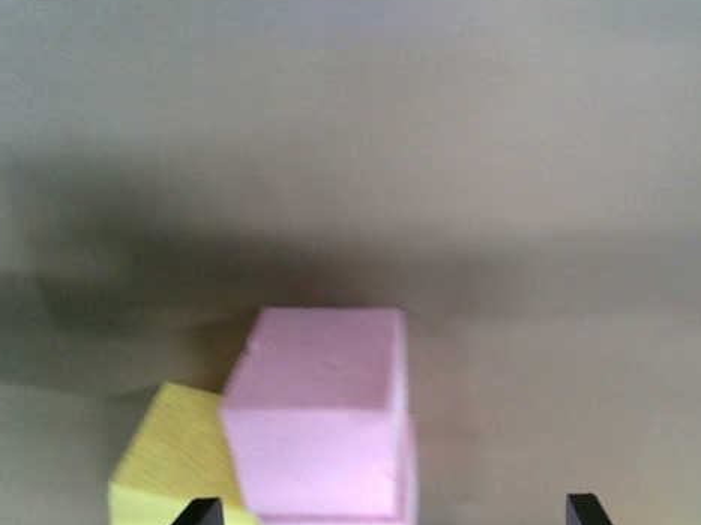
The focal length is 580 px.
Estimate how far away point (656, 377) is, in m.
0.28
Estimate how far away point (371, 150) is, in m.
0.21
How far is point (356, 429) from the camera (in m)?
0.20
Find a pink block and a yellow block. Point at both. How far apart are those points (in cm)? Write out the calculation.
Pink block: pixel (320, 417), depth: about 20.1 cm
Yellow block: pixel (170, 477), depth: about 23.3 cm
Gap across the image: about 7.5 cm
Depth gap = 23.3 - 20.1 = 3.2 cm
Distance = sqrt(gap across the image^2 + depth gap^2) = sqrt(7.5^2 + 3.2^2) = 8.2 cm
